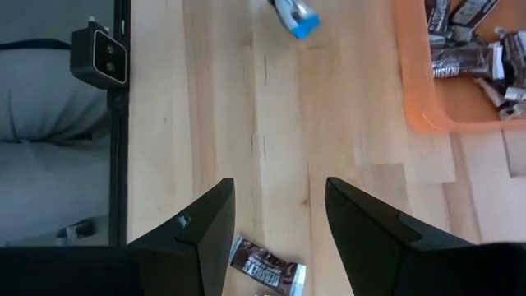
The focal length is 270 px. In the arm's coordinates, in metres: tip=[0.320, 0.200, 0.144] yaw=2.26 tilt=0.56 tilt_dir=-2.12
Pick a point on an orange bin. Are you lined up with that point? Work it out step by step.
Orange bin: at (448, 106)
Where the gripper would land: (305, 191)
Offset right in the picture: about 0.134 m
Offset up in the picture: about 0.079 m
Picture right, in the arm's axes = (cos(yaw), sin(yaw)) = (cos(2.26), sin(2.26)) = (-0.636, 0.772)
Picture up, in the arm's axes = (-sin(yaw), cos(yaw)) = (-0.772, -0.636)
Move = offset right * picture right + offset up * picture up = 0.134 * (-0.636, 0.772) + 0.079 * (-0.772, -0.636) = (-0.146, 0.053) m
Goal = tip + move = (0.320, 0.200) + (-0.146, 0.053) = (0.174, 0.253) m
Length of the move = sqrt((-0.146)^2 + 0.053^2) = 0.155 m
Lined up (within 0.02 m)? 0.155 >= 0.02, so no
